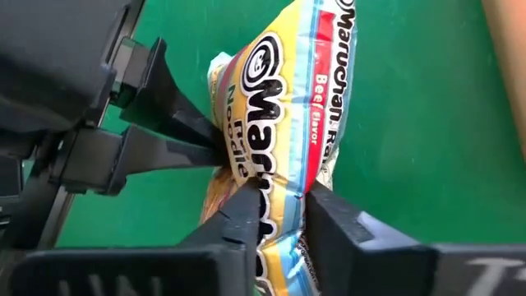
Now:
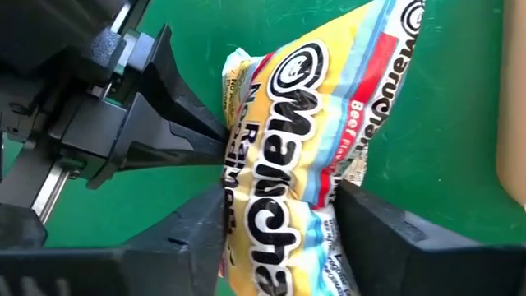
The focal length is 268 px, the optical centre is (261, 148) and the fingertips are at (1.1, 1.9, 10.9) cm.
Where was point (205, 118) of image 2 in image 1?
[202, 129]
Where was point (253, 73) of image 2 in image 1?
[228, 74]
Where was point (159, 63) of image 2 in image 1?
[153, 84]
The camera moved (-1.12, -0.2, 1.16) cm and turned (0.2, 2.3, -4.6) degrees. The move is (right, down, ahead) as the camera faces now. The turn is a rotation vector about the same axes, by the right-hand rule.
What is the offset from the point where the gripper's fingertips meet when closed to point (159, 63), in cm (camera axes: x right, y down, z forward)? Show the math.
In image 1: (153, 84)
Lens distortion: small
Corrected for the turn = (153, 84) rotated by (-0.2, -2.3, 4.6) degrees = (146, 75)
Parallax in x = 146 - 159 = -13 px
Pixels from centre = 146 - 261 = -115 px
Depth = (focal length * move right - pixels from centre * move ahead) / parallax = (268 * (-1.12) - (-115) * 1.16) / (-13) = (-300.16 - (-133.4)) / (-13) = -166.76 / (-13) = 12.8 cm
Right of the camera = (x - centre x) * depth / focal length = (159 - 261) * 12.8 / 268 = -4.9 cm
Down from the camera = (y - centre y) * depth / focal length = (63 - 148) * 12.8 / 268 = -4.1 cm
From the fingertips = (right, down, depth) - fingertips = (-4.9, -4.1, 12.8) - (1.1, 1.9, 10.9) = (-6.0, -6.0, 1.9) cm
If I closed now, would that point be between the fingertips? no
